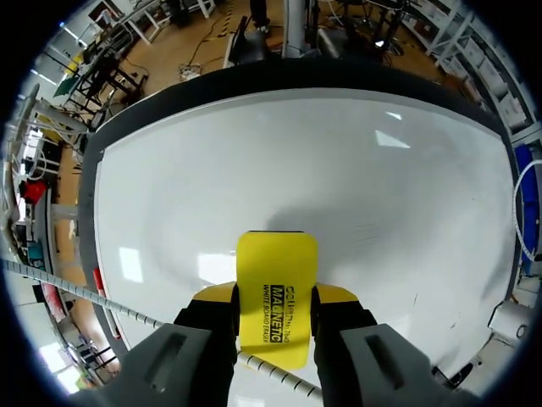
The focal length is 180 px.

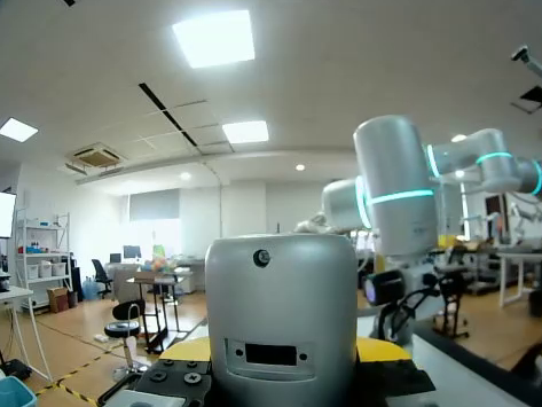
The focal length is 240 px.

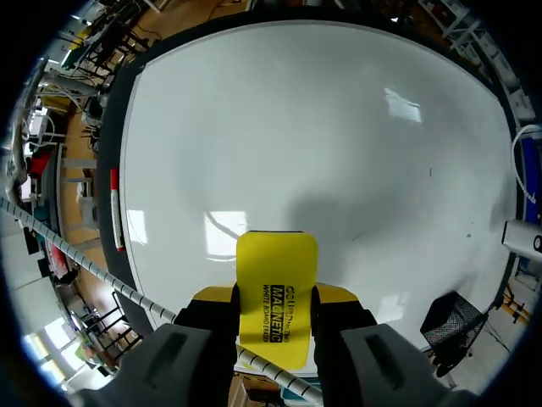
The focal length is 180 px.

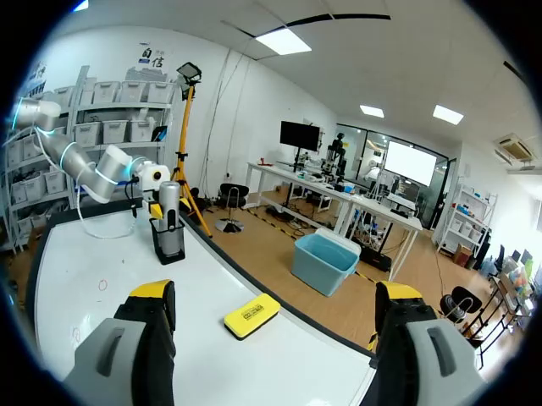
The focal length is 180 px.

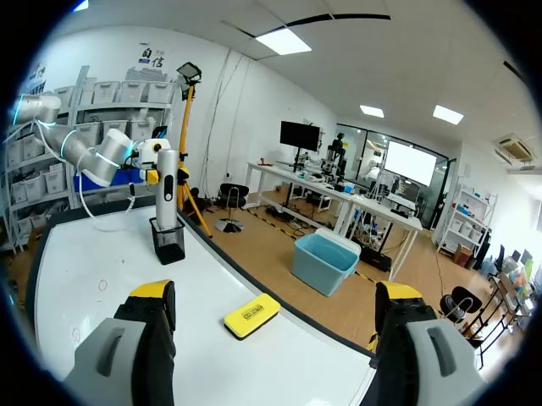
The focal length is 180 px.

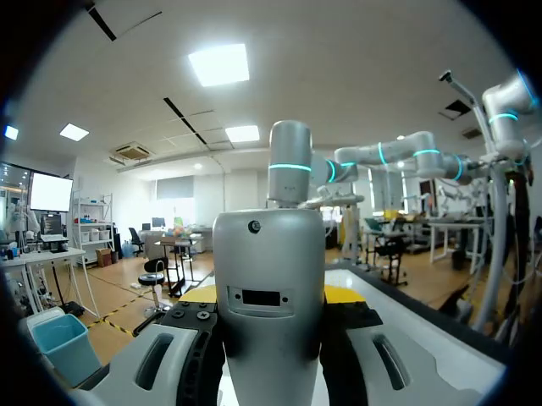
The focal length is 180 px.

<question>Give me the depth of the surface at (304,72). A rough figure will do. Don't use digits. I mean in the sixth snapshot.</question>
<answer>one hundred sixty-four centimetres</answer>
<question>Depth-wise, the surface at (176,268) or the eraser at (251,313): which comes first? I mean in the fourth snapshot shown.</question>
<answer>the eraser at (251,313)</answer>
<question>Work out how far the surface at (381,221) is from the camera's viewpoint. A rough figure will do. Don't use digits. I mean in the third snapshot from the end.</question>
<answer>three hundred twenty-five centimetres</answer>
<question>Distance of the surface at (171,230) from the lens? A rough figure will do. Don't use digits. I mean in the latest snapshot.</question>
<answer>two hundred one centimetres</answer>
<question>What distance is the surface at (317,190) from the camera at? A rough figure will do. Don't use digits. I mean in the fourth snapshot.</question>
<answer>one hundred eighty-five centimetres</answer>
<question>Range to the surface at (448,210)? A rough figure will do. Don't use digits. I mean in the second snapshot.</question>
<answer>three hundred ninety-two centimetres</answer>
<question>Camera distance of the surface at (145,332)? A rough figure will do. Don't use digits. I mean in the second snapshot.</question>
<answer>one hundred eighty-five centimetres</answer>
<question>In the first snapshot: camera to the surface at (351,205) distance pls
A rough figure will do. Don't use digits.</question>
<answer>fifteen centimetres</answer>
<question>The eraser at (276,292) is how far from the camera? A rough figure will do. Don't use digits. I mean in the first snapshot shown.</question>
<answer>nine centimetres</answer>
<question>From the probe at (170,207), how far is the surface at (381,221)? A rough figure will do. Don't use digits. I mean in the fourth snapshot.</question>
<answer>three hundred eighty-two centimetres</answer>
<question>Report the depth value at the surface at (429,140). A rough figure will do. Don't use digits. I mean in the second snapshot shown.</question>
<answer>three hundred thirty-eight centimetres</answer>
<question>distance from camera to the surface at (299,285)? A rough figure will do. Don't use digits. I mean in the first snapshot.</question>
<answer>nine centimetres</answer>
